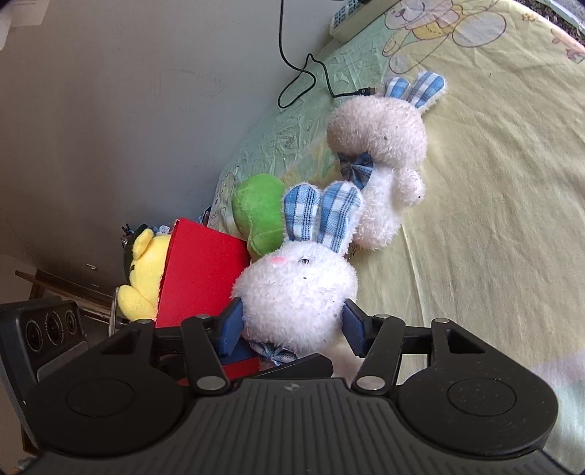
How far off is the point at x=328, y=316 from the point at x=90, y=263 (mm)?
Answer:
2076 mm.
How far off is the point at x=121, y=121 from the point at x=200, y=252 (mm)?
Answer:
623 mm.
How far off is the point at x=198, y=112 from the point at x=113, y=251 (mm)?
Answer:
1174 mm.
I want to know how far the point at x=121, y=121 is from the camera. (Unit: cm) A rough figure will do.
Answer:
62 cm.
